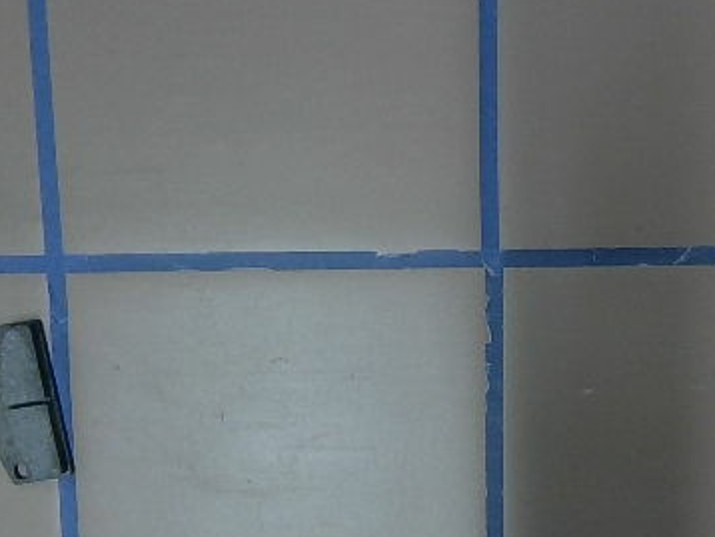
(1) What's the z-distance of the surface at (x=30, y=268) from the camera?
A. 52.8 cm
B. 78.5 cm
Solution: A.
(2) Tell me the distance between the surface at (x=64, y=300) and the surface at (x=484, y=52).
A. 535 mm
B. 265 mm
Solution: B.
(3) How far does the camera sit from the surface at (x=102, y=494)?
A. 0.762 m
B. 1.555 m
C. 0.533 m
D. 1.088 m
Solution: C.
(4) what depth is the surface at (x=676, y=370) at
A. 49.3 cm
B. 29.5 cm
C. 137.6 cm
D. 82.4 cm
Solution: A.
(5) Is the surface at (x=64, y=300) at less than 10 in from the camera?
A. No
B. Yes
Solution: A.
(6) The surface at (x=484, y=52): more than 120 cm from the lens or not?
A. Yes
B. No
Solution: B.
